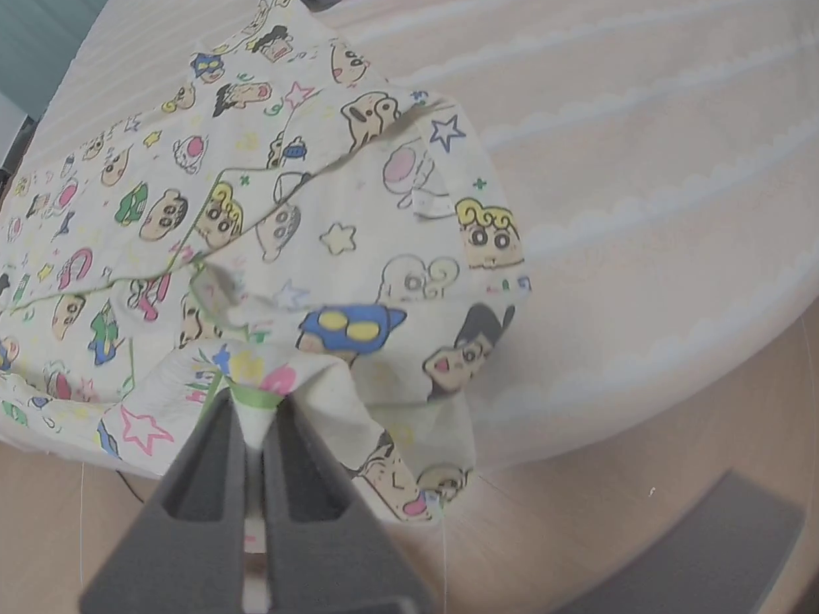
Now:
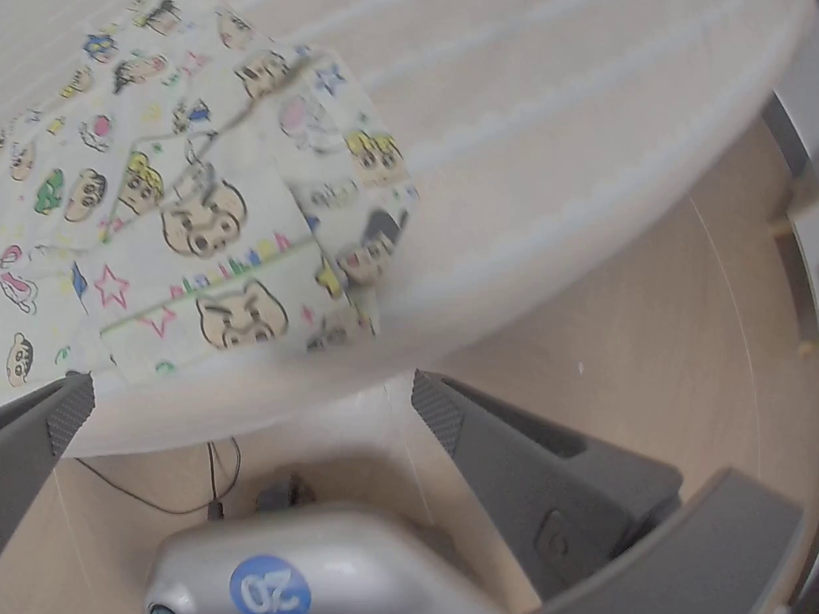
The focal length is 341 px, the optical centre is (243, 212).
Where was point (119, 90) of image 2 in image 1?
[218, 112]
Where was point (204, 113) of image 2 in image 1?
[300, 151]
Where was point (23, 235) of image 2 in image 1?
[98, 241]
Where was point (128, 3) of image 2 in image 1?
[243, 25]
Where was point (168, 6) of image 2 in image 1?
[281, 33]
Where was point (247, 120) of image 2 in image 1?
[346, 166]
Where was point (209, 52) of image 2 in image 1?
[317, 86]
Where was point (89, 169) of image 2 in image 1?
[174, 189]
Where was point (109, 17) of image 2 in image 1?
[223, 37]
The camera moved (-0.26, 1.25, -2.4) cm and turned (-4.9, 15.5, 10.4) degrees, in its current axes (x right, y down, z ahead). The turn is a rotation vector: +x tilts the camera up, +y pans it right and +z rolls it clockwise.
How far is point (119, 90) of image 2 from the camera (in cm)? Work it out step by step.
Match in image 1: (218, 112)
Lens distortion: too large to triangulate
Estimated depth: about 31.7 cm
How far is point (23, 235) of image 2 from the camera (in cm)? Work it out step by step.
Match in image 1: (98, 241)
Lens distortion: too large to triangulate
Estimated depth: about 31.1 cm
